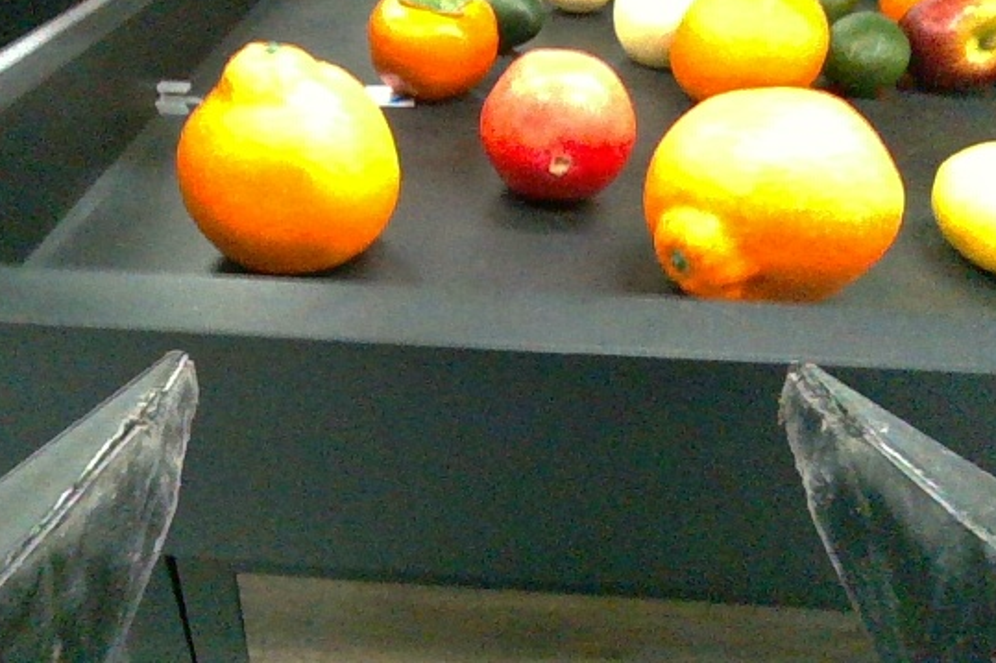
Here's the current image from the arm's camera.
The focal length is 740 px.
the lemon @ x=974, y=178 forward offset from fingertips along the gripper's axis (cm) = 19.8
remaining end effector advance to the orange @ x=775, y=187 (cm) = 14.6
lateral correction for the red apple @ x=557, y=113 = right
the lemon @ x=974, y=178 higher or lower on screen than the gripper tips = higher
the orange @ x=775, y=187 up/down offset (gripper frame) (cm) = 4.4 down
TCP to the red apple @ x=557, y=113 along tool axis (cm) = 24.1
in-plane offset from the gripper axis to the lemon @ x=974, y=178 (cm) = 22.4 right, 6.6 down
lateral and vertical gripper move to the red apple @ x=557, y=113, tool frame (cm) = 5.4 right, 5.4 down
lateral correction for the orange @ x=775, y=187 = right
